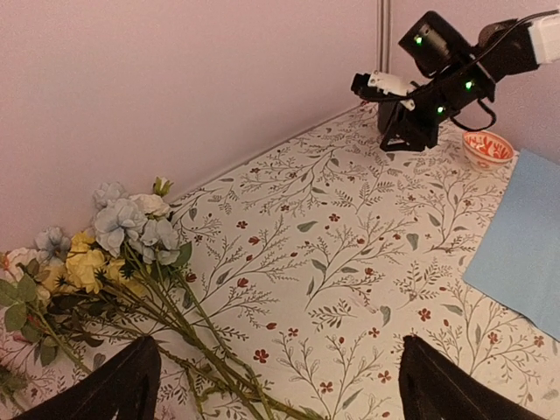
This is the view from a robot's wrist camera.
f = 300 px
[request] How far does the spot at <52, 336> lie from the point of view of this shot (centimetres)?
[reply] 27.9 cm
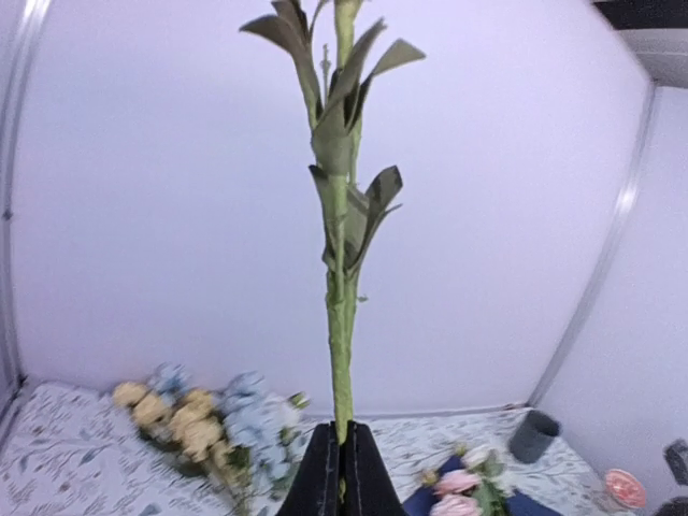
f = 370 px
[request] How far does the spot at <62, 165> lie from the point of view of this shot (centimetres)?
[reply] 38.5 cm
